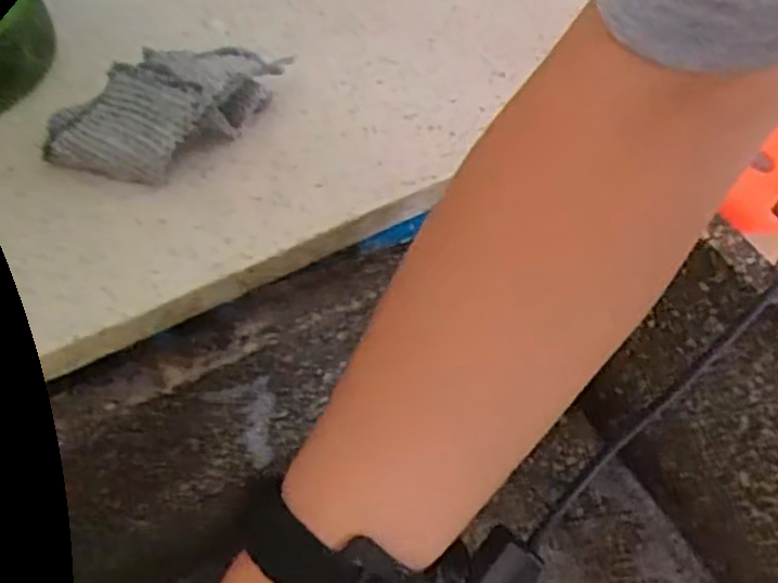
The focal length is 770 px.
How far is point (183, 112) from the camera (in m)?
0.298
